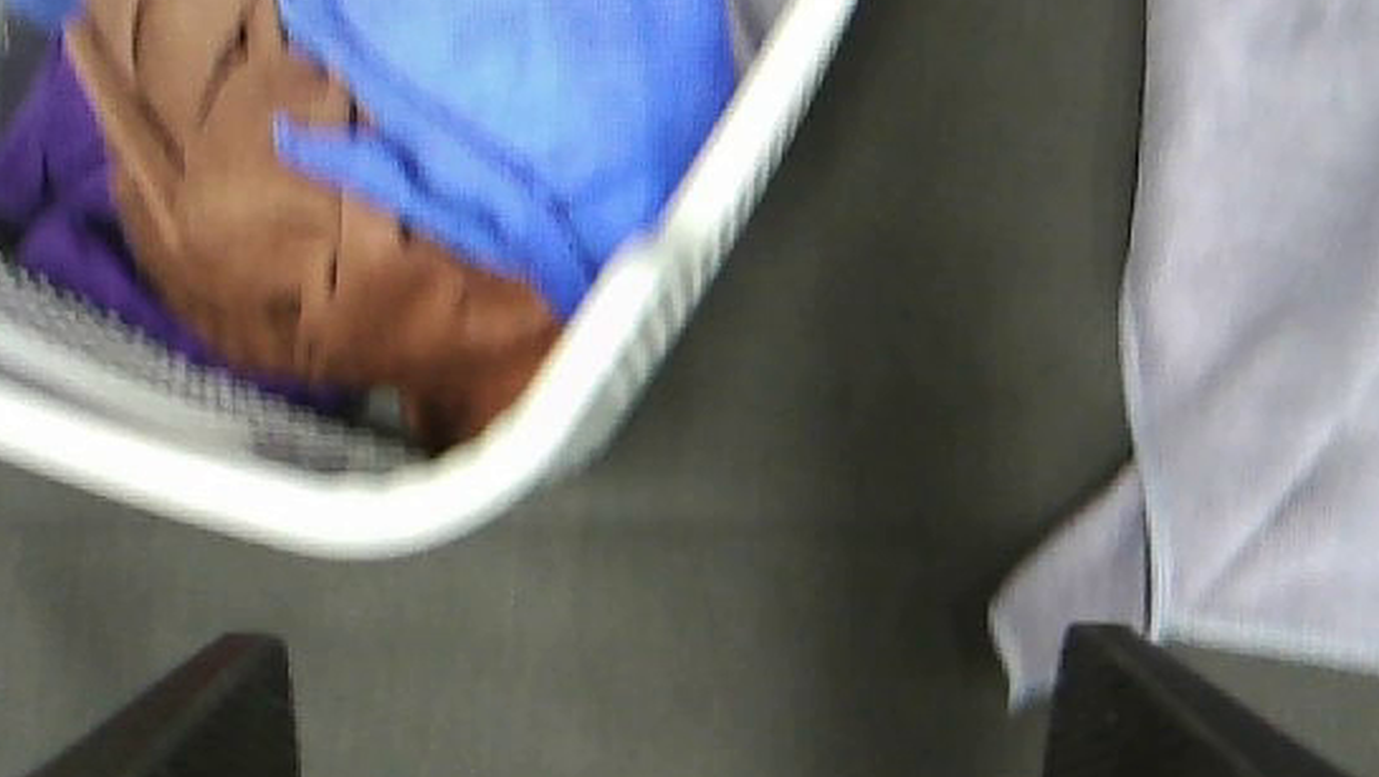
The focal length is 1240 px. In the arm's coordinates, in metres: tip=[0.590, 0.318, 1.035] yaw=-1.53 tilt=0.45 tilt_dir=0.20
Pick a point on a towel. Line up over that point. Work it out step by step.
Towel: pixel (1294, 515)
Spot straight below the gripper: (713, 553)
Gap right in the image ≈ 0.189 m
Gap up in the image ≈ 0.017 m
Image right, in the arm's axes = (cos(yaw), sin(yaw)) = (cos(-1.53), sin(-1.53)) = (0.041, -0.999)
Image up, in the arm's axes = (-sin(yaw), cos(yaw)) = (0.999, 0.041)
Move = gap right · image right + gap up · image up = 0.189 · (0.041, -0.999) + 0.017 · (0.999, 0.041) = (0.025, -0.188) m
New position = tip + move = (0.590, 0.318) + (0.025, -0.188) = (0.615, 0.130) m
Length of the move = √(0.025² + (-0.188)²) = 0.190 m
Lined up before moving (within 0.02 m)? 0.190 ≥ 0.02, so no
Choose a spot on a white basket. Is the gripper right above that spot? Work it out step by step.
White basket: pixel (24, 375)
Spot straight below the gripper: (713, 553)
Gap right in the image ≈ -0.144 m
Gap up in the image ≈ 0.044 m
Image right, in the arm's axes = (cos(yaw), sin(yaw)) = (cos(-1.53), sin(-1.53)) = (0.041, -0.999)
Image up, in the arm's axes = (-sin(yaw), cos(yaw)) = (0.999, 0.041)
Move = gap right · image right + gap up · image up = -0.144 · (0.041, -0.999) + 0.044 · (0.999, 0.041) = (0.038, 0.146) m
New position = tip + move = (0.590, 0.318) + (0.038, 0.146) = (0.628, 0.464) m
Length of the move = √(0.038² + 0.146²) = 0.151 m
Lined up (within 0.02 m)? 0.151 ≥ 0.02, so no
